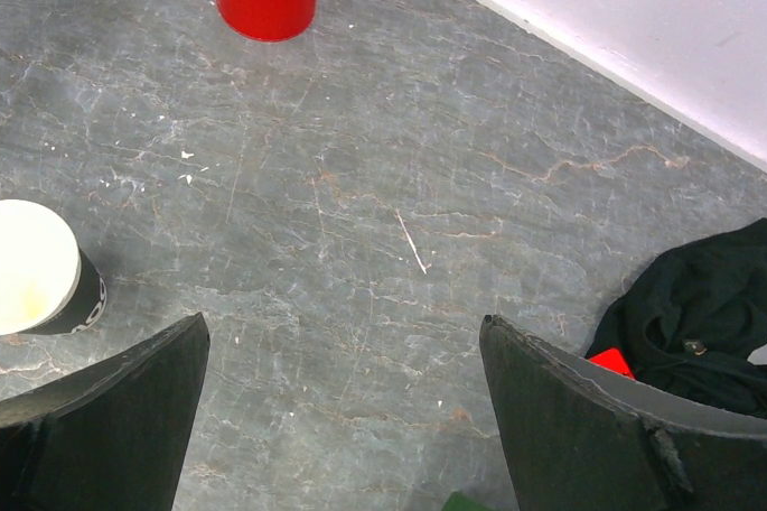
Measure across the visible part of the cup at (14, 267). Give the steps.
Real size ≈ 8.7 cm
Edges: (13, 199), (16, 332)
Size in pixels = √((16 - 13)² + (332 - 199)²) = 133 px
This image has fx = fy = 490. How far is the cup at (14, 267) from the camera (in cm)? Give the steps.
Distance from the camera = focal length · real size / size in pixels = 490 · 8.7 / 133 = 32.1 cm
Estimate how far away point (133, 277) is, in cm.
42.3
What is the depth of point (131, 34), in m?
0.483
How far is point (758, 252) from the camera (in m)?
0.482
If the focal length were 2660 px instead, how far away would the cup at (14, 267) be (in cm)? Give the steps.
Distance from the camera = focal length · real size / size in pixels = 2660 · 8.7 / 133 = 174.0 cm
